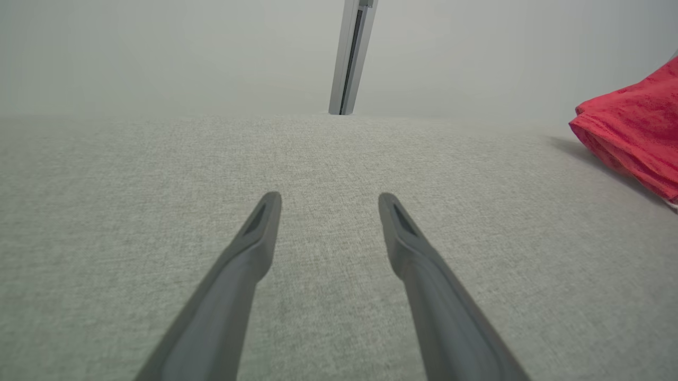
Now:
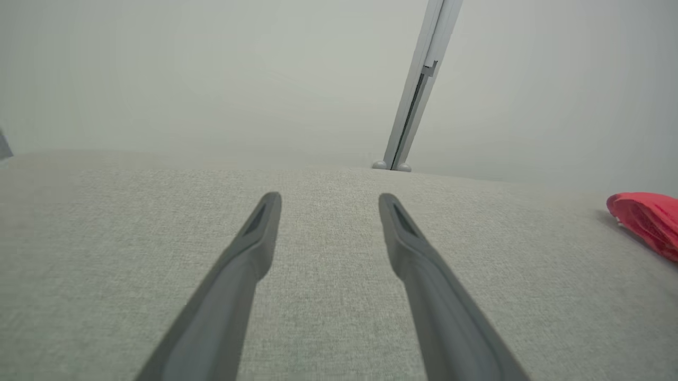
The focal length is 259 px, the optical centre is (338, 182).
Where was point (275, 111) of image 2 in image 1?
[187, 60]
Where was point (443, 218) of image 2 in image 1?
[385, 156]
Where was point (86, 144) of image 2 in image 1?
out of view
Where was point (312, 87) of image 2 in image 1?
[229, 25]
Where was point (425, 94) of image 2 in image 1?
[365, 29]
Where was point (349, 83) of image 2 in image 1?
[275, 18]
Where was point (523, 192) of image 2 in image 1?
[474, 124]
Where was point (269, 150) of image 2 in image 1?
[191, 110]
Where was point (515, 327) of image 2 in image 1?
[474, 275]
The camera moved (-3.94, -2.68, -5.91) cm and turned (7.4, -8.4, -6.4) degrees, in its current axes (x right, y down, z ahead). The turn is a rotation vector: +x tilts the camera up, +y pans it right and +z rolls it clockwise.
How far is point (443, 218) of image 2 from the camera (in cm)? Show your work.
In image 1: (385, 156)
Lens distortion: small
Without the rotation = (385, 156) rotated by (-7.4, 8.4, 6.4) degrees = (426, 197)
Parallax in y = 197 − 218 = -21 px
Pixels from centre = 197 − 182 = 15 px
Depth = (focal length × move down − pixels from centre × move ahead) ÷ parallax = (259 × (-2.68) − 15 × (-5.91)) ÷ (-21) = (-694.12 − (-88.65)) ÷ (-21) = -605.47 ÷ (-21) = 28.8 cm
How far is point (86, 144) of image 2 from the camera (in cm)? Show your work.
In image 1: out of view, so can't triangulate
Depth by eye ≈ 61.3 cm
